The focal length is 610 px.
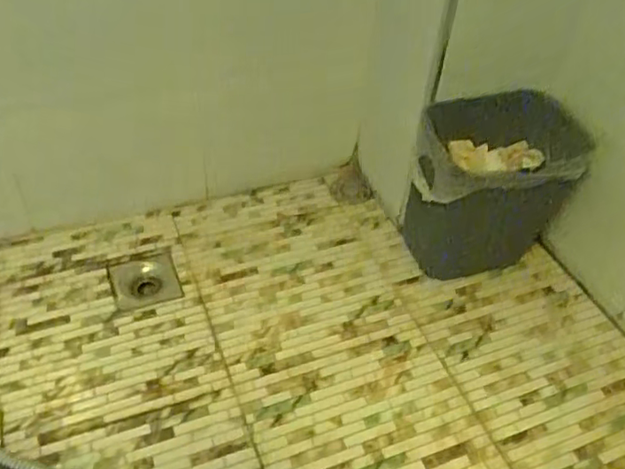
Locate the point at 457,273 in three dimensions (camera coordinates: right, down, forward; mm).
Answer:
(244, 66, 1034)

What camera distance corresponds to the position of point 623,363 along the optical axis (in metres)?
0.928

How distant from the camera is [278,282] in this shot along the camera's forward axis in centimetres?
100.1

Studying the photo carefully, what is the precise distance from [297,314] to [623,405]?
48.7 centimetres

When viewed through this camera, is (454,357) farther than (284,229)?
No

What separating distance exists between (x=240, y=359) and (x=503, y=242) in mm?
465

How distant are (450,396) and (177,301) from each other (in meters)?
0.439

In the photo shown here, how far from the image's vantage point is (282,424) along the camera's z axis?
2.723 feet

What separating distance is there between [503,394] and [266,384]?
0.339 metres

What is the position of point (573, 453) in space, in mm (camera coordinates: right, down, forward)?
(348, 292, 819)

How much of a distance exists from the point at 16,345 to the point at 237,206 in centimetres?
43.1

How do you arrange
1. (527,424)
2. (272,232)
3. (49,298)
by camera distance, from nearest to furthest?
1. (527,424)
2. (49,298)
3. (272,232)

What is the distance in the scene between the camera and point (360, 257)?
3.443ft

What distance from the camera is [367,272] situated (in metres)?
1.028

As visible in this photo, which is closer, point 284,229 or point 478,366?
point 478,366

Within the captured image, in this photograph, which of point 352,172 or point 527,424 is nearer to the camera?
point 527,424

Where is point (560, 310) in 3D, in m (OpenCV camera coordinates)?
(0.404, 0.123, 0.999)

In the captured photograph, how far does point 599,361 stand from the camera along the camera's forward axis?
927 millimetres

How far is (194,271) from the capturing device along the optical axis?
1.018 metres

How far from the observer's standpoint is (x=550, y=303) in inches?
39.62

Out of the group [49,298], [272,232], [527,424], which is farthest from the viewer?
[272,232]

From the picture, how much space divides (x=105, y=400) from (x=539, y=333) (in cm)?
65.2

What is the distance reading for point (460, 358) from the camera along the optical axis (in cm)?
91.8
